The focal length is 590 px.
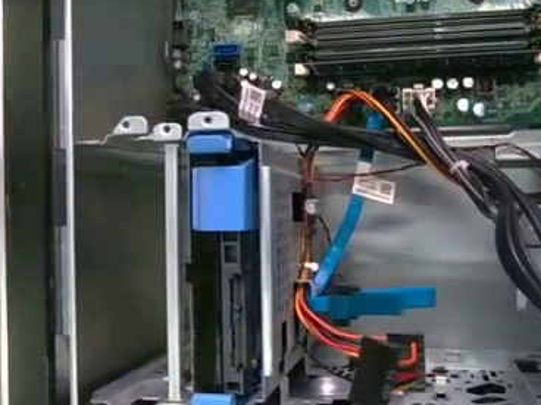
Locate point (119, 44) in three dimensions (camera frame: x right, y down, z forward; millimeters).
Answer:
(-76, -81, 305)

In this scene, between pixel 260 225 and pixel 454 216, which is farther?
pixel 454 216

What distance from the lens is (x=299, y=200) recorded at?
30.5 cm

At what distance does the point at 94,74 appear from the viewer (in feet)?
0.890

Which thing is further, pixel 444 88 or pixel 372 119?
pixel 444 88

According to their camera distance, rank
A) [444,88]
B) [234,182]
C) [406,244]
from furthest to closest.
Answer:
[406,244]
[444,88]
[234,182]

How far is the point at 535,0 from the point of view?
337 mm

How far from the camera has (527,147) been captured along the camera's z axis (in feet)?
1.120

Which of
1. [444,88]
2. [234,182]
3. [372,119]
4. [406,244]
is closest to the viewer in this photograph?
[234,182]

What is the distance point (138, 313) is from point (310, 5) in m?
0.217

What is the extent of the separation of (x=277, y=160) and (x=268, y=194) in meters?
0.030

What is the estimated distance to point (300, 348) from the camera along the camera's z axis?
31.0 centimetres

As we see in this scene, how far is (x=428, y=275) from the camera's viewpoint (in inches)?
14.58

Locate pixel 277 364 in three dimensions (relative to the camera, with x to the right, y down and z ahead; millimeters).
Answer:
(3, 71, 252)

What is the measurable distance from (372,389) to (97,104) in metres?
0.176

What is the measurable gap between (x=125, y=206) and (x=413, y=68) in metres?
0.188

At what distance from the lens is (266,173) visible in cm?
24.4

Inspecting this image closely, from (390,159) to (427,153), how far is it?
0.026 m

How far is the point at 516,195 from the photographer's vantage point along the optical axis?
278 mm

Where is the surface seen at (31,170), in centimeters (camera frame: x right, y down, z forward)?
(-9.5, -1.3, 24.1)

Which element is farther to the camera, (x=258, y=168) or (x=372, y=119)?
(x=372, y=119)

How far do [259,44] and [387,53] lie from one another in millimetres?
84

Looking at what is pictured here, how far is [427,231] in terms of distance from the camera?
37.1 cm
